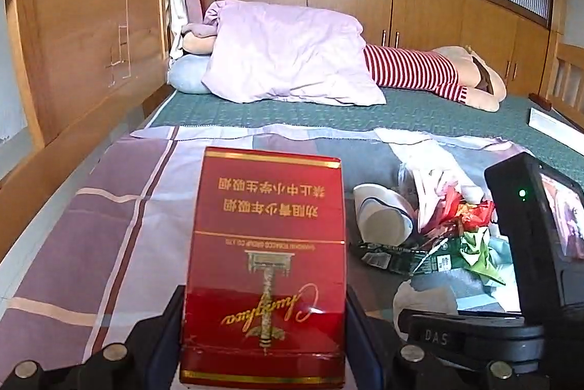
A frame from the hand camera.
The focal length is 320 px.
How broad is the red box located at (268, 254)? Round it. Don't use digits.
five centimetres

